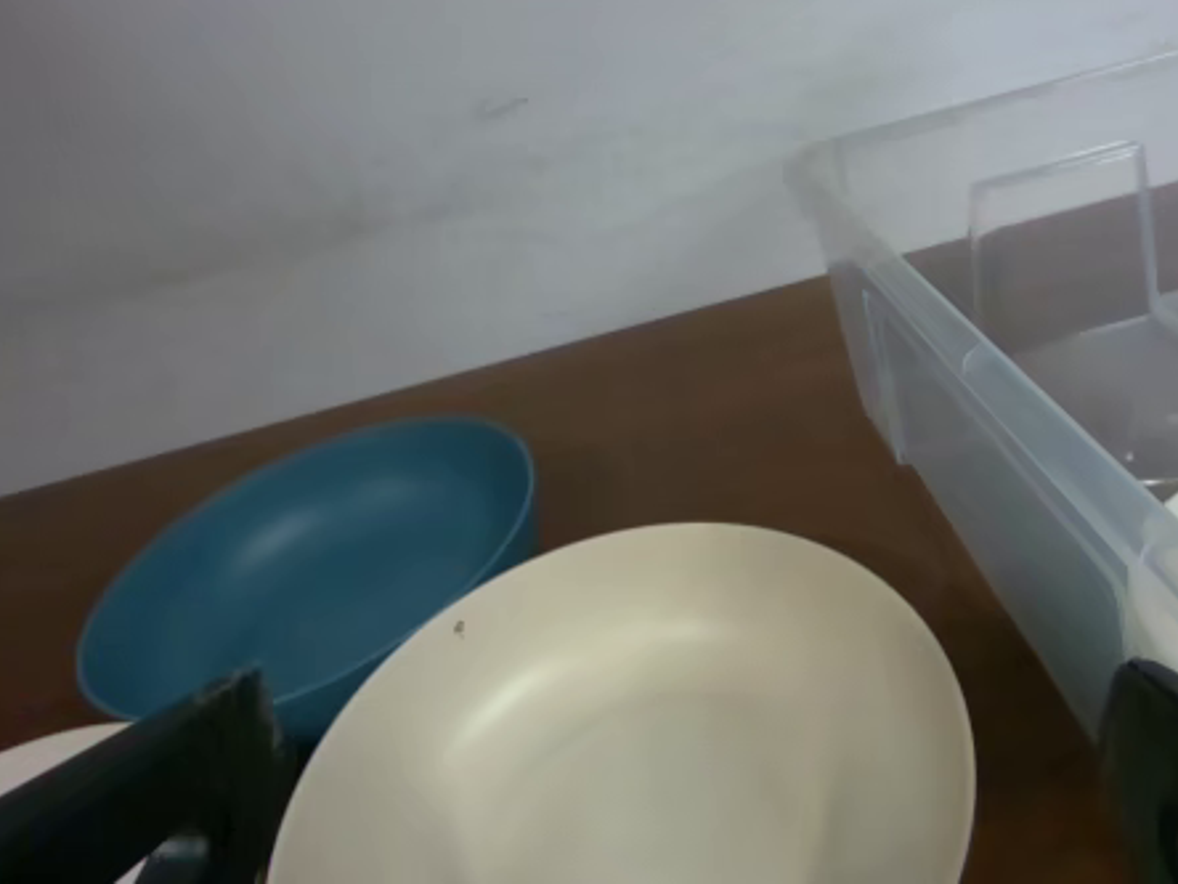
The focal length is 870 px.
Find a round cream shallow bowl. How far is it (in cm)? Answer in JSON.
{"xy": [672, 715], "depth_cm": 31.5}
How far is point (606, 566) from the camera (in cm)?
33.3
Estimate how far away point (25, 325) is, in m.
0.569
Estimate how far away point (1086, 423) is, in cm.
40.6
